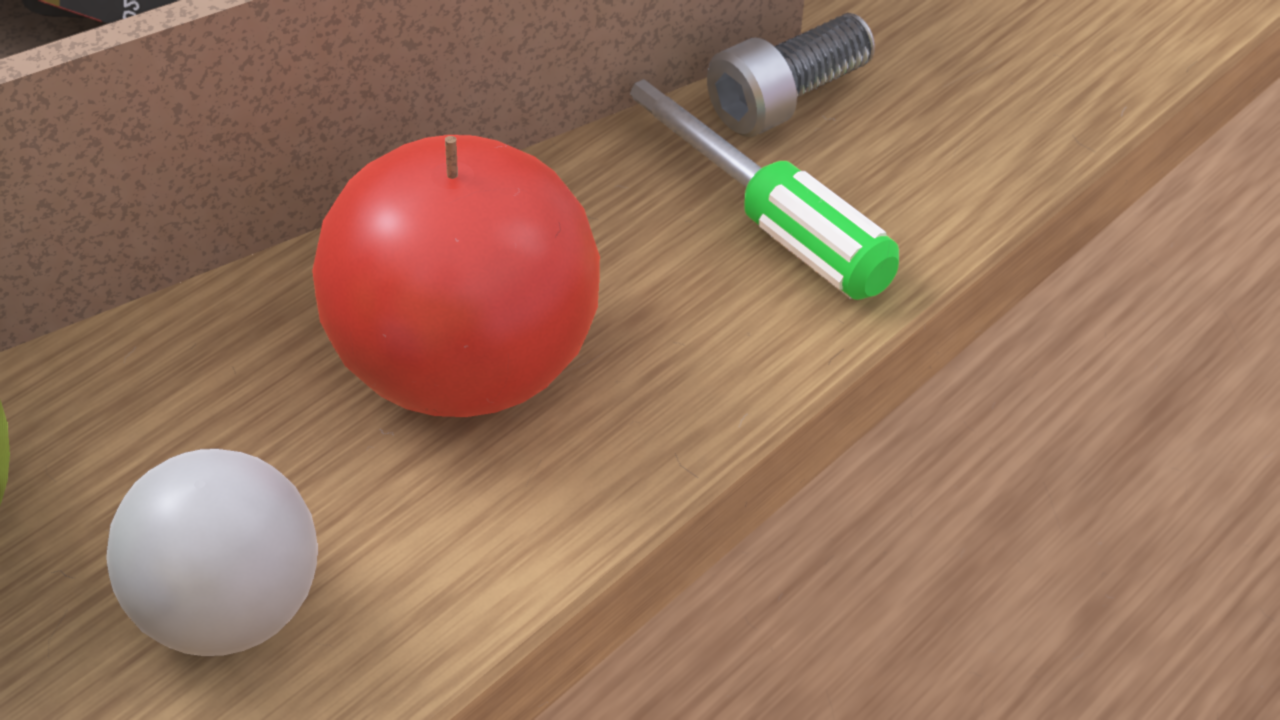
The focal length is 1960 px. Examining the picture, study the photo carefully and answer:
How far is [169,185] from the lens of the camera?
1.556ft

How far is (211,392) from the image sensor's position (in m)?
0.469

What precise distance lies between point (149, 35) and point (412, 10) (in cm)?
6.9

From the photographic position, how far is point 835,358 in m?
0.483

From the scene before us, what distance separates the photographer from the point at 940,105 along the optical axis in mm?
555

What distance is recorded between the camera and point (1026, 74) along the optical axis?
567 mm

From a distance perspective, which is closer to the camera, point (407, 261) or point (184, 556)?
point (184, 556)

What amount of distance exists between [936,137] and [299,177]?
176 millimetres

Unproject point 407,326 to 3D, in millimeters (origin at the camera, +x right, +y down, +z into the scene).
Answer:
(-51, -7, 426)

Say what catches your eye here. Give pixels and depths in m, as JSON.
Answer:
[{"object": "bolt", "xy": [783, 72], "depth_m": 0.529}, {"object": "ball", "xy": [212, 552], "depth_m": 0.387}]

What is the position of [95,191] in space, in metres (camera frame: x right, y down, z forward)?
(-0.129, -0.040, 0.463)

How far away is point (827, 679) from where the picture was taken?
1178mm

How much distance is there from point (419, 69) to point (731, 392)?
115 mm

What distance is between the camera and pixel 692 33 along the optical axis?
0.547 metres

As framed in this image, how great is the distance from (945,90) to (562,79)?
11.3 centimetres

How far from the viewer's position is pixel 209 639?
0.394 meters

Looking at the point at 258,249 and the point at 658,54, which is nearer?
the point at 258,249

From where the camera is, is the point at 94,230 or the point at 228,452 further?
the point at 94,230
